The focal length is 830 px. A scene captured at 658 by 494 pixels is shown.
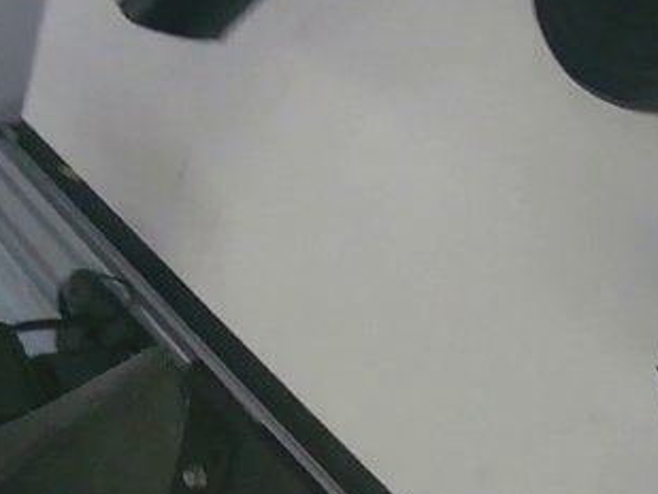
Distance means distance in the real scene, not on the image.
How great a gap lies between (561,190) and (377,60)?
121 millimetres

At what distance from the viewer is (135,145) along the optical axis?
1.837 ft

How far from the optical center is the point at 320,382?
43.9 cm

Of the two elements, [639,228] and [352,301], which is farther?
[352,301]

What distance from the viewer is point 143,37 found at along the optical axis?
54.9 centimetres

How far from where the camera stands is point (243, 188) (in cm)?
48.0

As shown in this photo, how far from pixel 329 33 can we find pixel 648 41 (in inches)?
7.13

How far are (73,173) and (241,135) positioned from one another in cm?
19.6

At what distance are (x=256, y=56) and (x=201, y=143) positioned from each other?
0.226 feet

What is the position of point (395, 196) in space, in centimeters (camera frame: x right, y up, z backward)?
(3.2, 2.4, -39.7)

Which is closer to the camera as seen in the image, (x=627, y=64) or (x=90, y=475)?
(x=90, y=475)

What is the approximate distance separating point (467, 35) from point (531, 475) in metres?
0.193

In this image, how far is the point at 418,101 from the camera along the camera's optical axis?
38.4 centimetres

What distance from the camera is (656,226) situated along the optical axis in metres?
0.300

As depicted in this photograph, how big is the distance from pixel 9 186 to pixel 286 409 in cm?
34.7

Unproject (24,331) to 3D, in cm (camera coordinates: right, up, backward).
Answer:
(-19.8, -5.6, -57.4)

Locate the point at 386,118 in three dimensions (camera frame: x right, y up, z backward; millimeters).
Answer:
(28, 61, -399)

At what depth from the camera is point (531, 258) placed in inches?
13.47

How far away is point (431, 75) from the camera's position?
14.88 inches

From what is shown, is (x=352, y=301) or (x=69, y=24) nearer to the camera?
(x=352, y=301)

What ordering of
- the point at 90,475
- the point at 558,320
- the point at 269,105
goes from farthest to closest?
the point at 269,105
the point at 558,320
the point at 90,475

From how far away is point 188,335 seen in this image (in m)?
0.524

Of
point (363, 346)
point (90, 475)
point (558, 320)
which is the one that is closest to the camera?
point (90, 475)
